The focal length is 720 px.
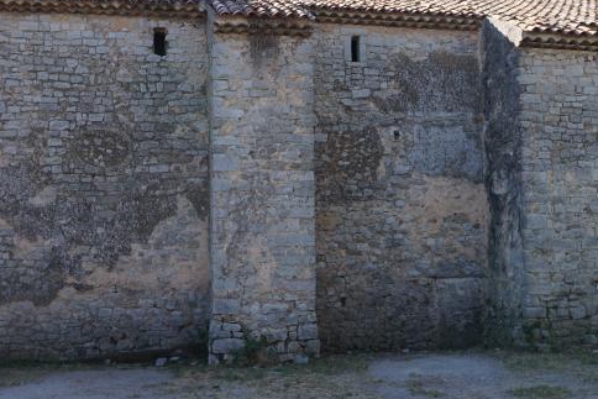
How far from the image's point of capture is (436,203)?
38.9ft

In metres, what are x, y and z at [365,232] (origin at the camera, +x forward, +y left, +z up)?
(11.59, -1.07, -0.53)

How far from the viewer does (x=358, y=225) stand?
1159 centimetres

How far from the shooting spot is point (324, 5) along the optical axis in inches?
460

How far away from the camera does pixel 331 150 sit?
11641 mm

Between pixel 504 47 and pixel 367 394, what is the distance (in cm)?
614

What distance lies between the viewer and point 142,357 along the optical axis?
35.1 feet

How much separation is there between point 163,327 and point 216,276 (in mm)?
1475

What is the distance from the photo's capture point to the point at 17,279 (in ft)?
34.6

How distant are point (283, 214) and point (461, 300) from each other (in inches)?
140

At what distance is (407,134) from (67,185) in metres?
5.37

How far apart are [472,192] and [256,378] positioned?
508 cm

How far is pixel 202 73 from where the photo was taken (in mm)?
11307

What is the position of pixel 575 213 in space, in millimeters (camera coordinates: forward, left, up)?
(10720, -4142, -202)

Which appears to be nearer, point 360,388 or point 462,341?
point 360,388

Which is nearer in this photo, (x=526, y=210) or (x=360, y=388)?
(x=360, y=388)

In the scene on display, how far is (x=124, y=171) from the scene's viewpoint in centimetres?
1094

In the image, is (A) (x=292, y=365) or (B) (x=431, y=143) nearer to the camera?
(A) (x=292, y=365)

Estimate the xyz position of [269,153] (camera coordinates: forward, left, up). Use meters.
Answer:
(10.30, 0.41, 0.65)

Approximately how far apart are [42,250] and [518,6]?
9.27 metres

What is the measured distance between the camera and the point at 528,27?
10976mm
